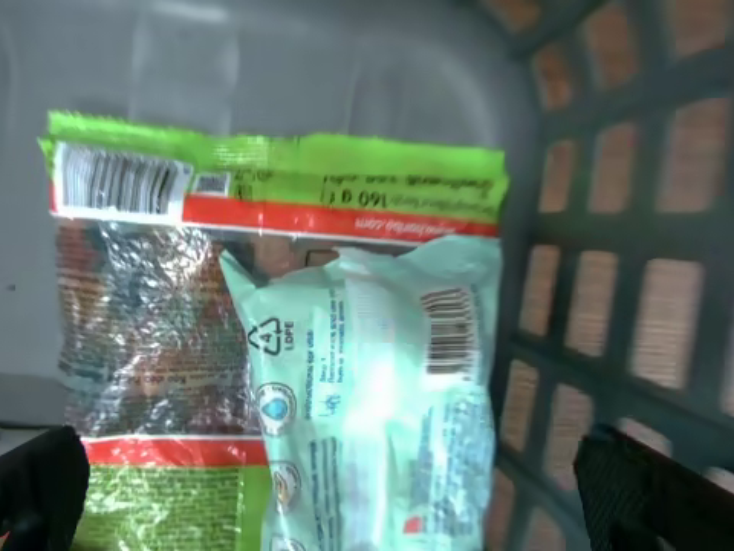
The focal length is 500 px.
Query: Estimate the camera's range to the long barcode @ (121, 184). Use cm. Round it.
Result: 15 cm
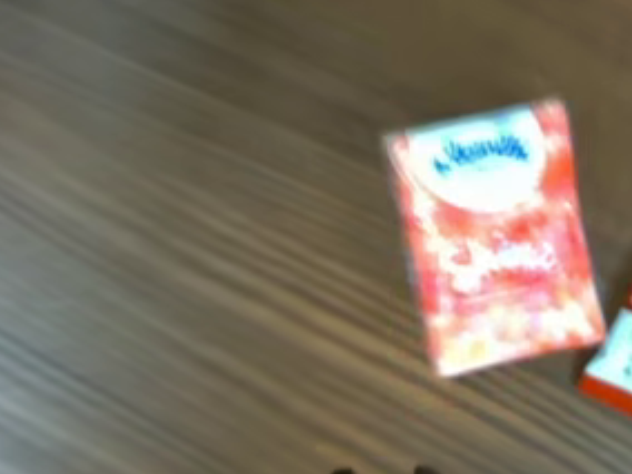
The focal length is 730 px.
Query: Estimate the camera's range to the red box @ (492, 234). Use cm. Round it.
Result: 21 cm
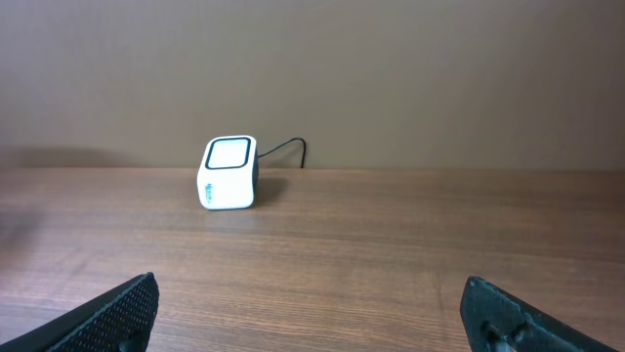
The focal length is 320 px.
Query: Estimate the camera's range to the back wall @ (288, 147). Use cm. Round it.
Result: 64 cm
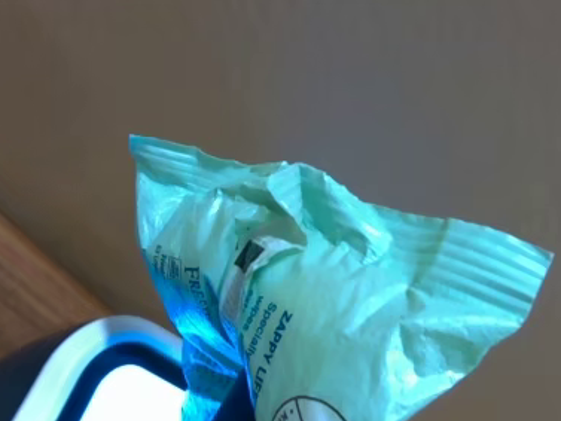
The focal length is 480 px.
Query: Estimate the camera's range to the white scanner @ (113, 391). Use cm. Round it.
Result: 13 cm
